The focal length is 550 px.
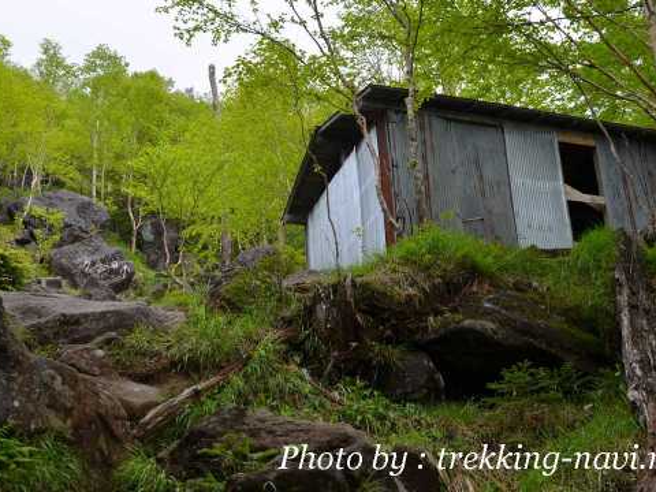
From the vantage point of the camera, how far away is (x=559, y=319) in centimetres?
689

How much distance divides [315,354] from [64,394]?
3088 mm

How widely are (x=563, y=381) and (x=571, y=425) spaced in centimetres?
96

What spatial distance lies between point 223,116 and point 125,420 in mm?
19875

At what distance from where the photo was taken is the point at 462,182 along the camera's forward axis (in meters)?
12.2

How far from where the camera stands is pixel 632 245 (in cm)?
622

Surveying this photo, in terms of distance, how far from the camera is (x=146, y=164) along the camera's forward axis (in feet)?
51.0

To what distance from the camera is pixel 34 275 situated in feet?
56.5

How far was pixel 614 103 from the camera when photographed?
15.7 metres

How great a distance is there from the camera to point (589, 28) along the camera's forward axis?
12.3 meters

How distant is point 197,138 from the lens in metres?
19.4

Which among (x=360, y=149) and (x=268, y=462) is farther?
(x=360, y=149)

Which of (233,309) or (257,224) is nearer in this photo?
(233,309)

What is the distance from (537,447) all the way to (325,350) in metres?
2.56

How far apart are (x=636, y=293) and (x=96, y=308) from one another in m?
6.51

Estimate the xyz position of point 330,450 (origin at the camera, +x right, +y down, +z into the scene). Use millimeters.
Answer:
(12, 1576, 4240)

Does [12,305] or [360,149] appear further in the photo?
[360,149]

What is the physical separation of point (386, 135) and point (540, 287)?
528 cm

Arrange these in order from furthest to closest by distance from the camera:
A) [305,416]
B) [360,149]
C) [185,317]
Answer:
1. [360,149]
2. [185,317]
3. [305,416]

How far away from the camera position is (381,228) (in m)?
11.7

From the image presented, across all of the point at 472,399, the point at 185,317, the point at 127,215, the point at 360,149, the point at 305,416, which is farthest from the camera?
the point at 127,215

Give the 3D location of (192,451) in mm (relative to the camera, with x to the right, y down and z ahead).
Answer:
(-1131, 1710, 4482)

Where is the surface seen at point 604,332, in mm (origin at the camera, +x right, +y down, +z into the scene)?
(3266, 1029, 6762)
